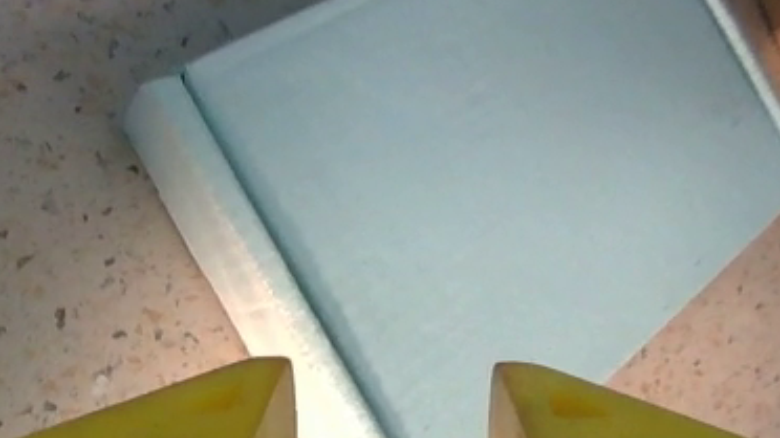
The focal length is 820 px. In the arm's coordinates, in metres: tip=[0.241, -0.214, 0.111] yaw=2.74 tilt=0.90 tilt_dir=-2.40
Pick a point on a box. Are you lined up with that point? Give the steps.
Box: pixel (487, 193)
Going straight down, the gripper lands at: (183, 393)
Error right in the image ≈ 0.052 m
Error up in the image ≈ 0.042 m
Image right, in the arm's axes = (cos(yaw), sin(yaw)) = (cos(2.74), sin(2.74)) = (-0.920, 0.391)
Image up, in the arm's axes = (-sin(yaw), cos(yaw)) = (-0.391, -0.920)
Move = error right · image right + error up · image up = 0.052 · (-0.920, 0.391) + 0.042 · (-0.391, -0.920) = (-0.064, -0.018) m
New position = tip + move = (0.241, -0.214) + (-0.064, -0.018) = (0.177, -0.232) m
Distance to move = √((-0.064)² + (-0.018)²) = 0.066 m
Lined up (within 0.02 m)? 0.066 ≥ 0.02, so no
